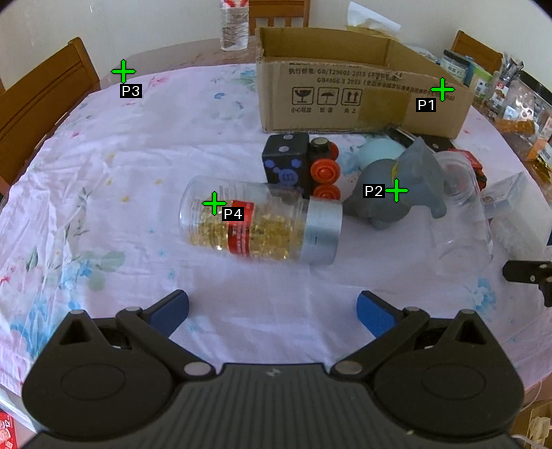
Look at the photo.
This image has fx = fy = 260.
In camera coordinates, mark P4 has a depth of 14.1 centimetres.
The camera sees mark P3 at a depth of 43.4 centimetres.
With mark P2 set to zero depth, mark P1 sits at 5.1 centimetres.
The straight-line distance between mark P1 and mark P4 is 25.9 centimetres.
